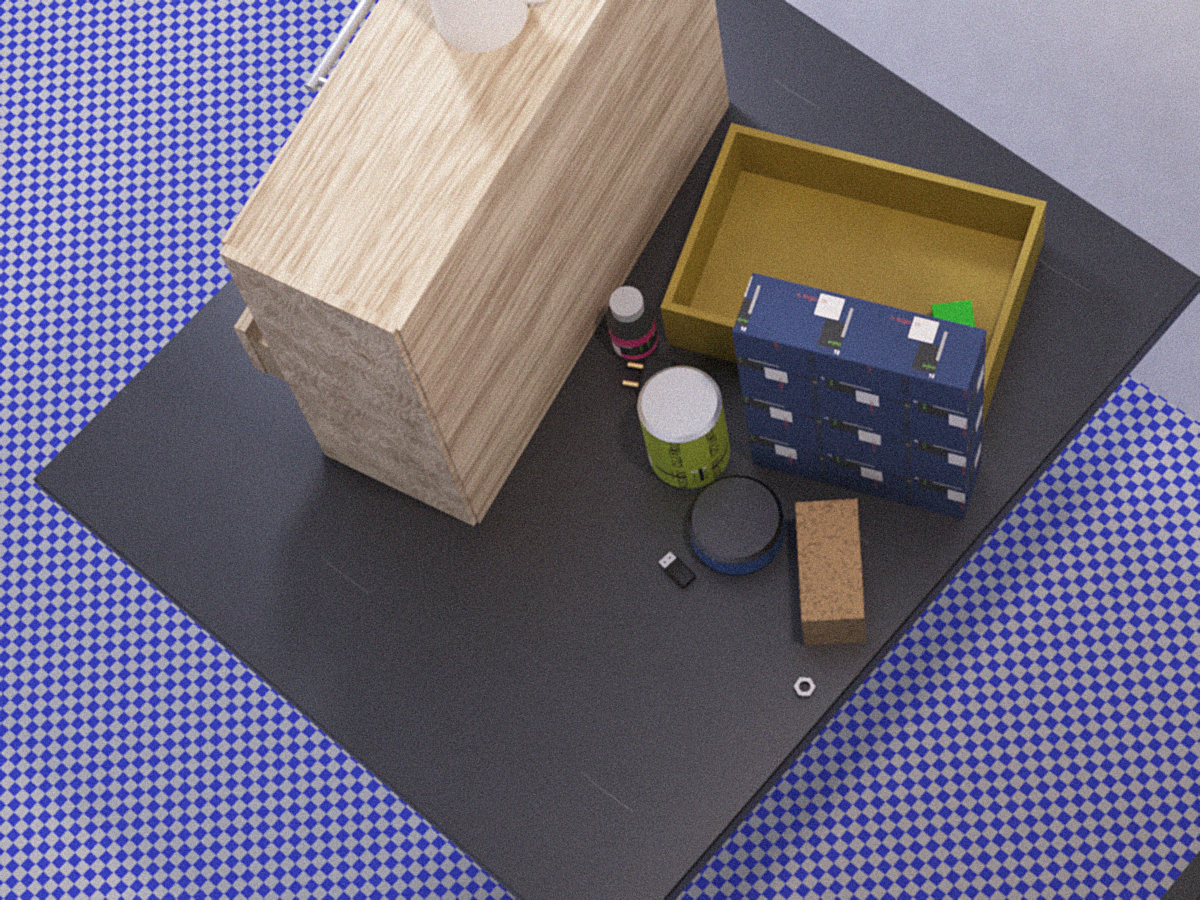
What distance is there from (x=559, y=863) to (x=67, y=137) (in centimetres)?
161.7

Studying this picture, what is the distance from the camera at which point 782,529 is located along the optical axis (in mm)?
2327

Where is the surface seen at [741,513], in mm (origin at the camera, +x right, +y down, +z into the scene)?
(125, 56, 2331)

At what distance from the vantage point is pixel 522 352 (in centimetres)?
230.8

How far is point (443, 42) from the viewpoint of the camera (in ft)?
7.020

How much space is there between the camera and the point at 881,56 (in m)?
3.004

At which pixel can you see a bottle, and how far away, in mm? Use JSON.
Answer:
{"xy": [631, 326], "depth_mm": 2377}

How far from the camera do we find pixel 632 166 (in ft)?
7.758

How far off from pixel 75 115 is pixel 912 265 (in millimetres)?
1488

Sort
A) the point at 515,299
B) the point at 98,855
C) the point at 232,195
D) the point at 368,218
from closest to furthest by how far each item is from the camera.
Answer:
1. the point at 368,218
2. the point at 515,299
3. the point at 98,855
4. the point at 232,195

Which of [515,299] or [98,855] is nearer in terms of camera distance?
[515,299]

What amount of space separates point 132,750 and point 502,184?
50.43 inches

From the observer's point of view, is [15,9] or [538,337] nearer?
[538,337]

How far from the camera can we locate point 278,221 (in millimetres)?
2089

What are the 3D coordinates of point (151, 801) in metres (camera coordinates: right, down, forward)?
(-0.530, 0.415, 3.116)

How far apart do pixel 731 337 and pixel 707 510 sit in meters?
0.164

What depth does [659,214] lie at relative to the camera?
249.0 centimetres

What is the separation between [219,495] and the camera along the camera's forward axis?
7.994 ft

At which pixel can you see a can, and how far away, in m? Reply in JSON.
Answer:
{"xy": [736, 524], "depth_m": 2.327}
